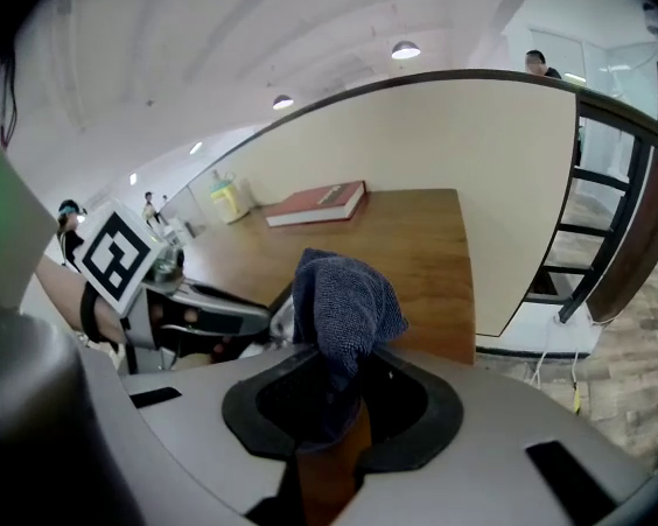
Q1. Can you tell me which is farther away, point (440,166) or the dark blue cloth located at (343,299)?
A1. point (440,166)

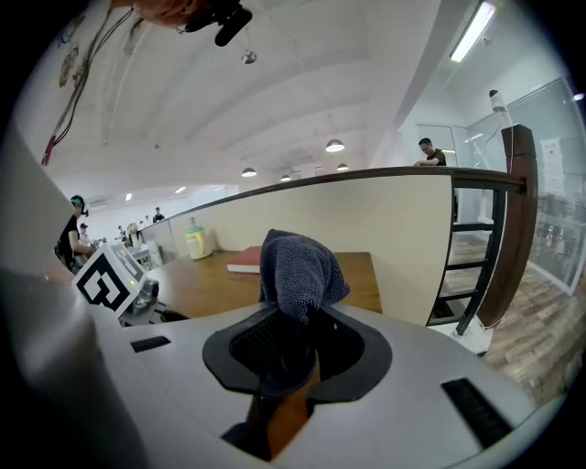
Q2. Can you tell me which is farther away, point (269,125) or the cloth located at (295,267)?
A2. point (269,125)

